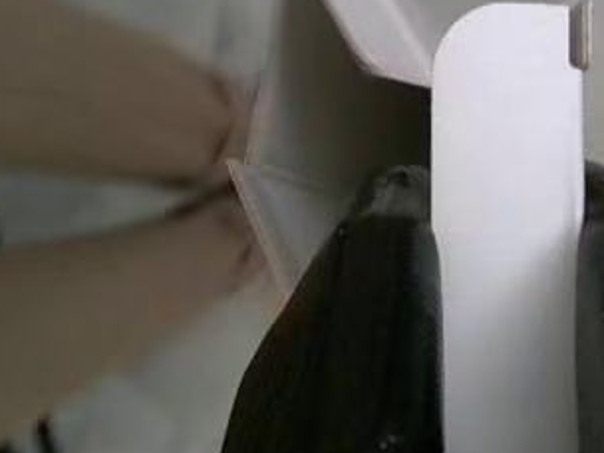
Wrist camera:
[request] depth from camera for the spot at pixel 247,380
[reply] 7.1 cm.
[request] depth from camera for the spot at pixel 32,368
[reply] 51.4 cm.
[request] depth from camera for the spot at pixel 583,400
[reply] 7.5 cm.
